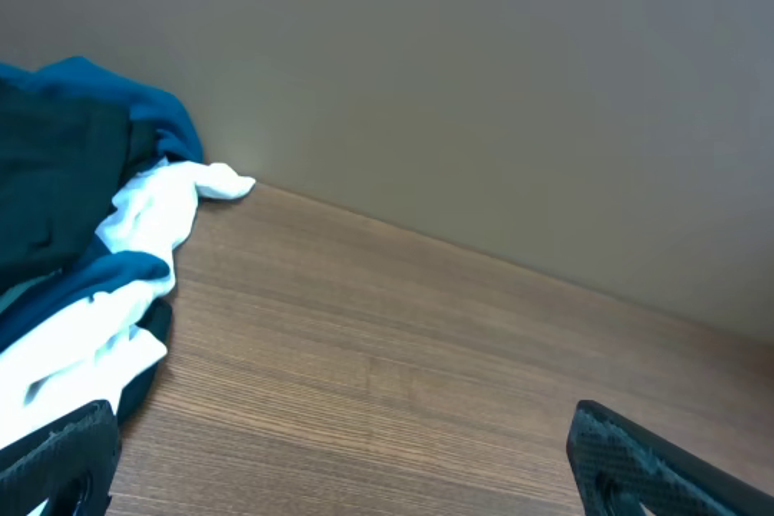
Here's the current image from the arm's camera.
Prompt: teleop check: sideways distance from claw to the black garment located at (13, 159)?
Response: From here, 250 mm to the left.

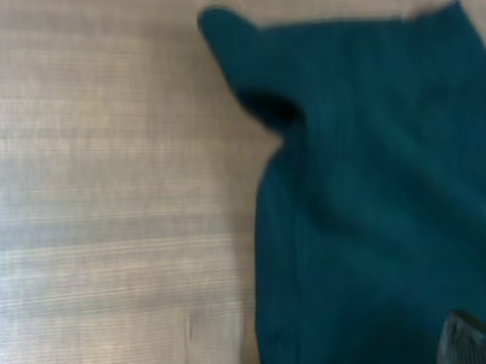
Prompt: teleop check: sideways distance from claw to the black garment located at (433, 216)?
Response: From here, 161 mm to the right.

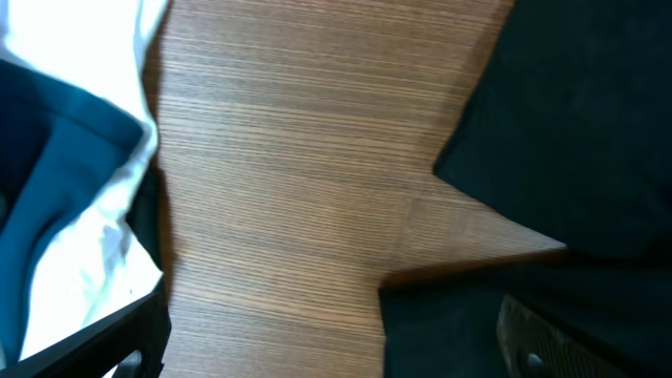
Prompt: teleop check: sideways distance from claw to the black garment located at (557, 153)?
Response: From here, 138 mm to the right.

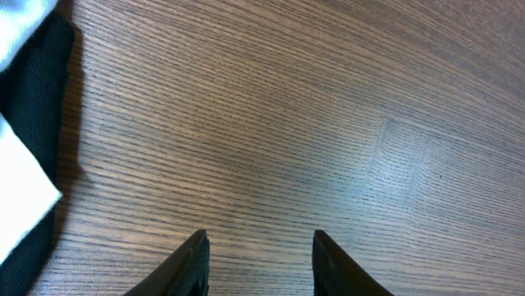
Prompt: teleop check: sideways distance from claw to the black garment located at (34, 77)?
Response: From here, 77 mm to the left.

